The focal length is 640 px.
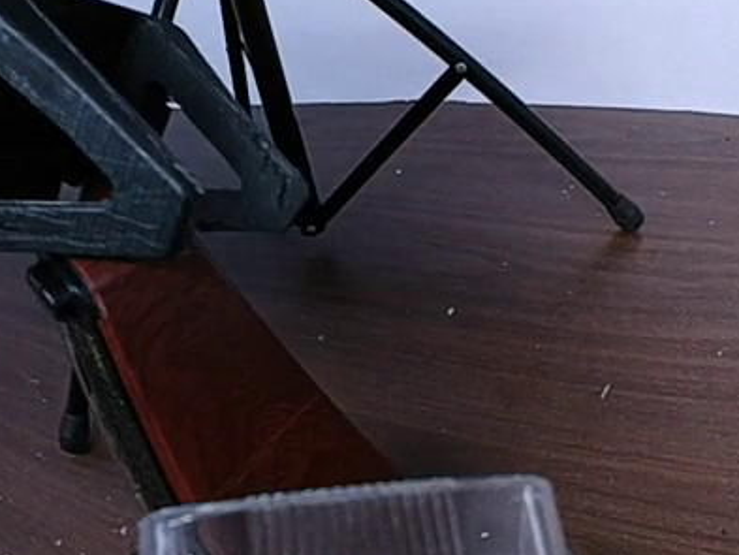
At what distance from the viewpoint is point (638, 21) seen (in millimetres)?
493

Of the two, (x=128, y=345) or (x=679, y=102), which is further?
(x=679, y=102)

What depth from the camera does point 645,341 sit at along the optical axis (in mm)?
329

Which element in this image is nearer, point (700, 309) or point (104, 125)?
point (104, 125)

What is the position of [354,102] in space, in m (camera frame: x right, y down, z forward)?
(-0.015, -0.184, 0.655)

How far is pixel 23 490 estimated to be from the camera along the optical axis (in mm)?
324

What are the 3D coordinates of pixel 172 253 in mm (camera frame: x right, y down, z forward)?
(-37, -4, 116)

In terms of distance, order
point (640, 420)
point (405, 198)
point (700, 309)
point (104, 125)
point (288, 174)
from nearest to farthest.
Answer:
point (104, 125) → point (288, 174) → point (640, 420) → point (700, 309) → point (405, 198)

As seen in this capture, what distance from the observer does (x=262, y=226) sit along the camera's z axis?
168mm

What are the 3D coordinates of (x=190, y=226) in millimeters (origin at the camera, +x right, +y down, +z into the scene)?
(-33, -9, 115)

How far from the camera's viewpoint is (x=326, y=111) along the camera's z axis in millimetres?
652

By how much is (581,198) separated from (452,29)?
232 millimetres

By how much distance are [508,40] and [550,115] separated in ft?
0.264

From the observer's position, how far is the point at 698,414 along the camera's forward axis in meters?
0.285

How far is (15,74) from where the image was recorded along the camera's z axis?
10.7 cm

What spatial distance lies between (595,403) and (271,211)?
21.4 centimetres

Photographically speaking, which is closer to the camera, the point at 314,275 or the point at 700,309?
the point at 700,309

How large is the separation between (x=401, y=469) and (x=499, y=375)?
2.98 inches

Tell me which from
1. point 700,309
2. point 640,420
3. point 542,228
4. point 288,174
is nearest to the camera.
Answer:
point 288,174

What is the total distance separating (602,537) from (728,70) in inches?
16.93

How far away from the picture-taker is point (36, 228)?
0.380 ft

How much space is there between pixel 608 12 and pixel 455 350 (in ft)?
1.140

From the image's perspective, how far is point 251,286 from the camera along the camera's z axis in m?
0.440
